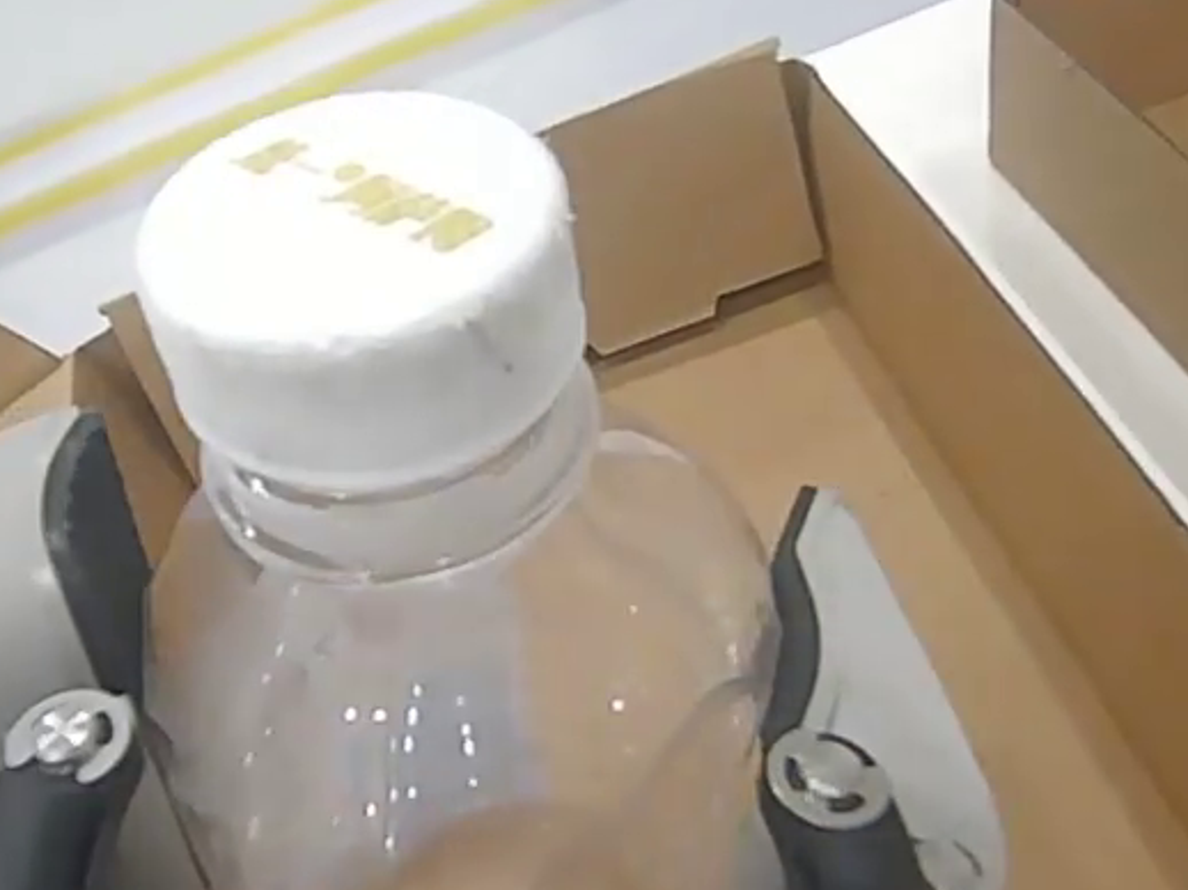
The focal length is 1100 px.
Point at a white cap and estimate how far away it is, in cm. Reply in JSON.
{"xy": [358, 276], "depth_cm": 8.5}
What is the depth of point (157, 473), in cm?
32.8
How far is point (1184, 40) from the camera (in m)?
0.313
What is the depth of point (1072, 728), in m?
0.232
